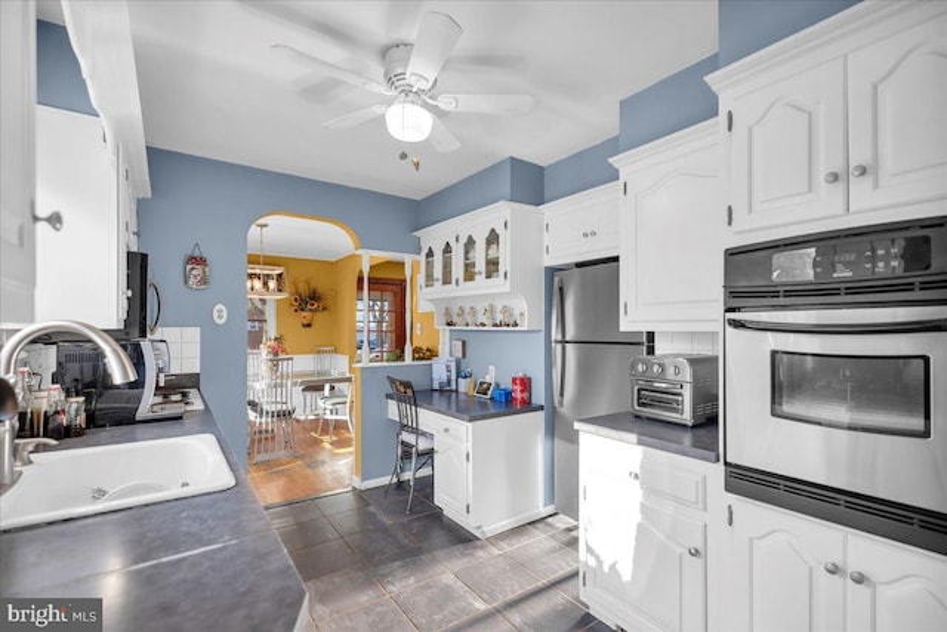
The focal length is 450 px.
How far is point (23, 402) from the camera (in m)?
1.73
